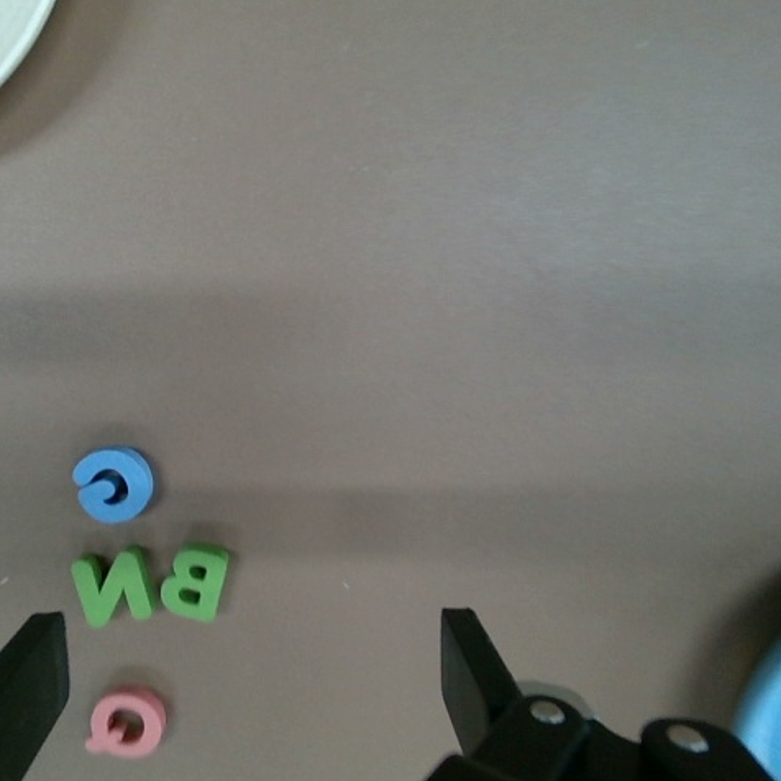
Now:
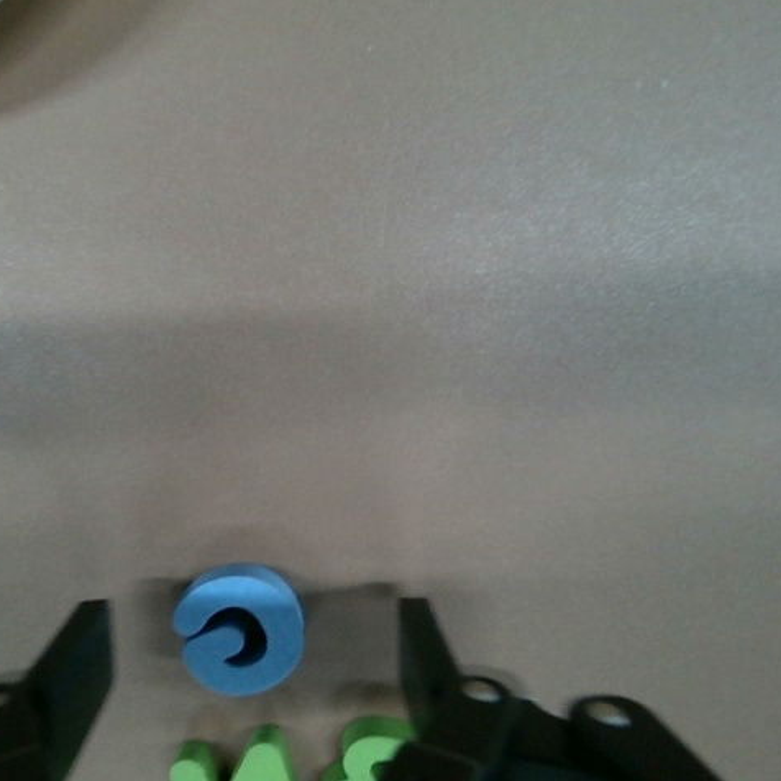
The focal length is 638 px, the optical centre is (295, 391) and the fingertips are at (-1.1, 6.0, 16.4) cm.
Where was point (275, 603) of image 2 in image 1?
[133, 467]
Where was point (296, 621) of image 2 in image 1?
[146, 478]
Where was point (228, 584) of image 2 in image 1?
[105, 455]
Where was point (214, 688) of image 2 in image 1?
[96, 517]
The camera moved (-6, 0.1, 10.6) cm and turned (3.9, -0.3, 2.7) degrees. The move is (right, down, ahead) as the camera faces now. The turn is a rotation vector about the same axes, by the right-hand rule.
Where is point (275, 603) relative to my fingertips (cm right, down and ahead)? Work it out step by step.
Match in image 1: (133, 467)
Lens distortion: small
Corrected for the turn = (133, 467) rotated by (-3.9, 0.3, -2.7) degrees = (140, 519)
Disparity in x = 140 - 275 = -135 px
Pixels from centre = 140 - 295 = -155 px
Depth = (focal length · move right - pixels from centre · move ahead) / disparity = (638 · (-6) - (-155) · 10.6) / (-135) = (-3828 - (-1643)) / (-135) = -2185 / (-135) = 16.2 cm
Right of the camera = (x - centre x) · depth / focal length = (275 - 295) · 16.2 / 638 = -0.5 cm
Down from the camera = (y - centre y) · depth / focal length = (603 - 391) · 16.2 / 638 = 5.4 cm
From the fingertips = (right, down, depth) - fingertips = (-0.5, 5.4, 16.2) - (-1.1, 6.0, 16.4) = (0.6, -0.6, -0.2) cm
Would the fingertips close on that exact spot? yes
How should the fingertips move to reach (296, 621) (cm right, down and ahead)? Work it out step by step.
Match in image 1: (146, 478)
Lens distortion: small
Corrected for the turn = (146, 478) rotated by (-3.9, 0.3, -2.7) degrees = (153, 530)
Disparity in x = 153 - 296 = -143 px
Pixels from centre = 153 - 295 = -142 px
Depth = (focal length · move right - pixels from centre · move ahead) / disparity = (638 · (-6) - (-142) · 10.6) / (-143) = (-3828 - (-1505.2)) / (-143) = -2322.8 / (-143) = 16.2 cm
Right of the camera = (x - centre x) · depth / focal length = (296 - 295) · 16.2 / 638 = 0.0 cm
Down from the camera = (y - centre y) · depth / focal length = (621 - 391) · 16.2 / 638 = 5.8 cm
From the fingertips = (right, down, depth) - fingertips = (0.0, 5.8, 16.2) - (-1.1, 6.0, 16.4) = (1.1, -0.2, -0.2) cm
Would the fingertips close on that exact spot? yes
